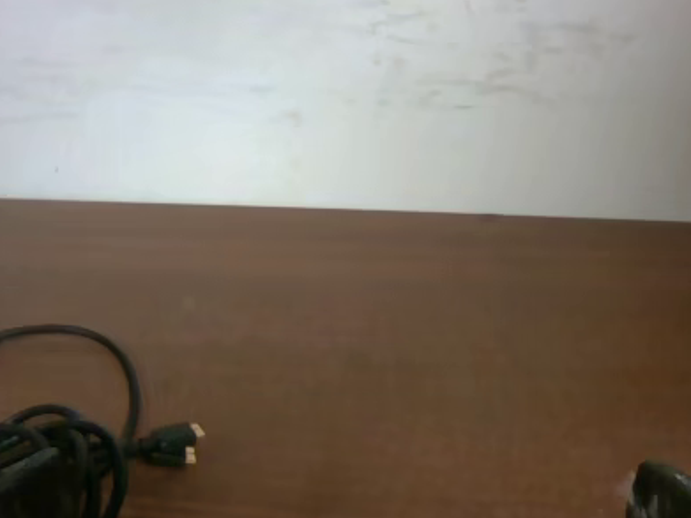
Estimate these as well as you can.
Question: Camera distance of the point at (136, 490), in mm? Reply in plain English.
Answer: Looking through the camera, the point at (136, 490) is about 296 mm away.

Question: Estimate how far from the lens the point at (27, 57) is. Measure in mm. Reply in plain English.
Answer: The distance between the lens and the point at (27, 57) is 576 mm.

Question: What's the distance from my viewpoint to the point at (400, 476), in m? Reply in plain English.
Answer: The point at (400, 476) appears at a camera distance of 0.308 m.

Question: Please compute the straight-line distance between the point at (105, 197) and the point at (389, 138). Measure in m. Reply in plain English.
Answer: The real-world distance between the point at (105, 197) and the point at (389, 138) is approximately 0.322 m.

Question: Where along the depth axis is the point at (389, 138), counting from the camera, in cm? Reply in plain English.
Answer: The distance between the lens and the point at (389, 138) is 59.7 cm.

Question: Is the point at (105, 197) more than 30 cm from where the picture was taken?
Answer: yes

